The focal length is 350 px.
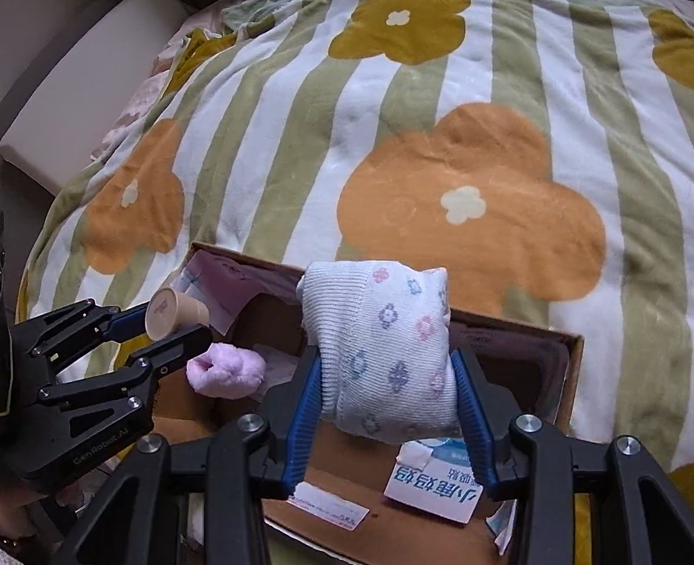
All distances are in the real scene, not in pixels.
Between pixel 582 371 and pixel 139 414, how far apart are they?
0.288 m

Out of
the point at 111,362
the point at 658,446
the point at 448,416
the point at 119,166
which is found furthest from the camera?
the point at 119,166

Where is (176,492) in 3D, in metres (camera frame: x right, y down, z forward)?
(-0.044, 0.052, 0.068)

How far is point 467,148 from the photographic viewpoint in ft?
1.151

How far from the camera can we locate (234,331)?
14.16 inches

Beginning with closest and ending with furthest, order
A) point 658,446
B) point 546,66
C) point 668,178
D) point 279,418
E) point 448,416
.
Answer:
point 279,418 < point 448,416 < point 658,446 < point 668,178 < point 546,66

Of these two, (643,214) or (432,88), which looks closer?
(643,214)

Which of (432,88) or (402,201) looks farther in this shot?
(432,88)

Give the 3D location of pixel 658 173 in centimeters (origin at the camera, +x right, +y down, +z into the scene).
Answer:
(31.4, -11.0, 23.4)

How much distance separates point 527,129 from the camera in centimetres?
32.1

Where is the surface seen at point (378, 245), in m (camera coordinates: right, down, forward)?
(0.031, -0.036, 0.335)

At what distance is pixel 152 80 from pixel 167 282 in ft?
1.898

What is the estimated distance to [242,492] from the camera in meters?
0.059

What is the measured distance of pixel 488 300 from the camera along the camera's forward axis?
0.905 feet

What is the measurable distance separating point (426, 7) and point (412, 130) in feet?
1.034

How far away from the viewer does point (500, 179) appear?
1.046 feet

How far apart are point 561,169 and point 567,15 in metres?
0.381

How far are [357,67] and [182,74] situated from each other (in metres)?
0.406

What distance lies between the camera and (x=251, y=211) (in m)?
0.437

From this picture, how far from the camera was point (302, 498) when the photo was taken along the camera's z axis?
218 mm

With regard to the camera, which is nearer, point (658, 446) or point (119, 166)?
point (658, 446)

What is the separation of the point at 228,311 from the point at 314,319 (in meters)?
0.244

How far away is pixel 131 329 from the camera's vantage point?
19.2 centimetres
